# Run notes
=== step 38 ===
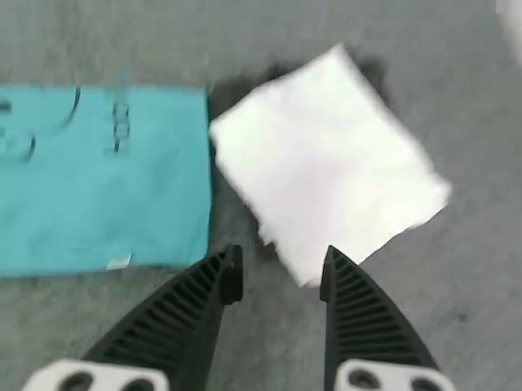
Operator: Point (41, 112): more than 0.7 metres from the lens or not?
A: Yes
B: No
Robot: B
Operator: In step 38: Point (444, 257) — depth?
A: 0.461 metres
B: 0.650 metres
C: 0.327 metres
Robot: C
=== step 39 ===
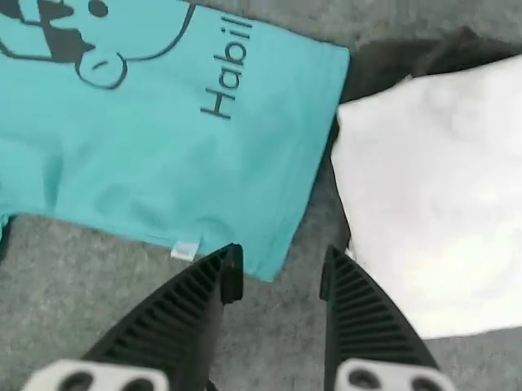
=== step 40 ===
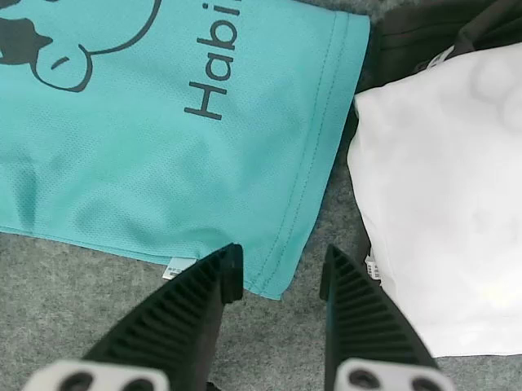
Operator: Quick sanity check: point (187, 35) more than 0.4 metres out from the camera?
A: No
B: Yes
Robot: A
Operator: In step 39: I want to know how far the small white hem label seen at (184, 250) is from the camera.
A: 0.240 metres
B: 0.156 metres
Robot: A
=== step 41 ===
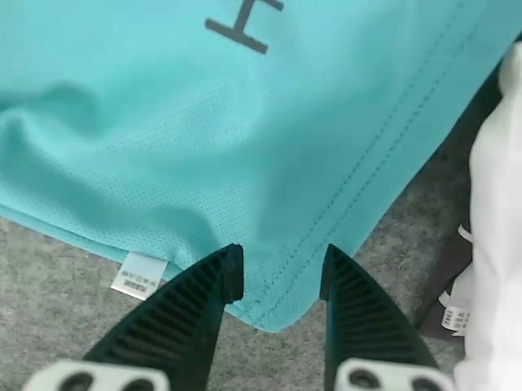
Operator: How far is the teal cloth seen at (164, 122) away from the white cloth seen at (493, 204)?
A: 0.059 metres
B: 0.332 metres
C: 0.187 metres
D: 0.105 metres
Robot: D
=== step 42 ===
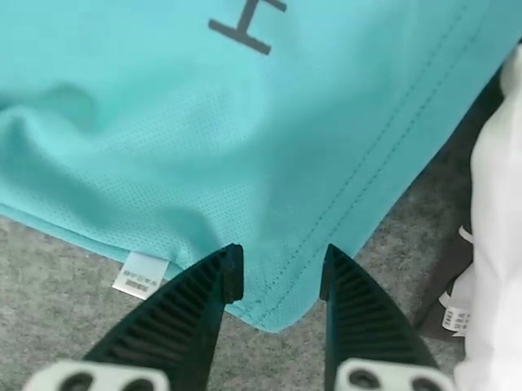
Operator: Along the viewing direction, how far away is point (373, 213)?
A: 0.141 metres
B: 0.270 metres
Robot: A
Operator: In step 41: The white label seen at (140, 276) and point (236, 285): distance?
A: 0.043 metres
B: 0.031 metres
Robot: A
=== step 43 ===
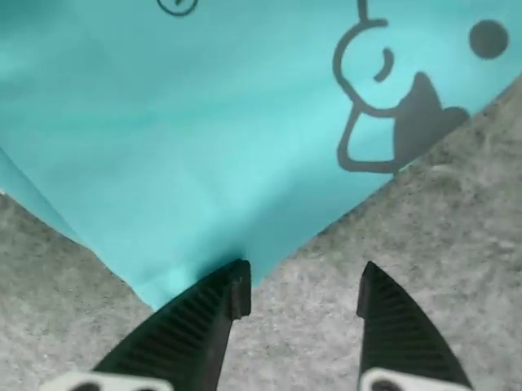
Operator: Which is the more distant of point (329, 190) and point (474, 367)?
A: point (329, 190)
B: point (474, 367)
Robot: B
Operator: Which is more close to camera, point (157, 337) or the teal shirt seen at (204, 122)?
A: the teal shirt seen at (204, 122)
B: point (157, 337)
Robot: B
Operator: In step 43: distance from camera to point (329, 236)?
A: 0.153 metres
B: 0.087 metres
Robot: A
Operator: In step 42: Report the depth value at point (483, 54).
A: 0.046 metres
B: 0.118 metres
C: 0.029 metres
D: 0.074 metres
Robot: B
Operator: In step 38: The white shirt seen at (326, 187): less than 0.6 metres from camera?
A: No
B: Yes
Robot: B
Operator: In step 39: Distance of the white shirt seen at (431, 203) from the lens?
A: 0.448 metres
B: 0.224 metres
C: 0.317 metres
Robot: B
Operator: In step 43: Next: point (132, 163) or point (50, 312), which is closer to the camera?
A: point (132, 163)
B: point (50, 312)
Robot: A
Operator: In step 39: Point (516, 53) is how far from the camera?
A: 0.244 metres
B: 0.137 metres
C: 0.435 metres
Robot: A
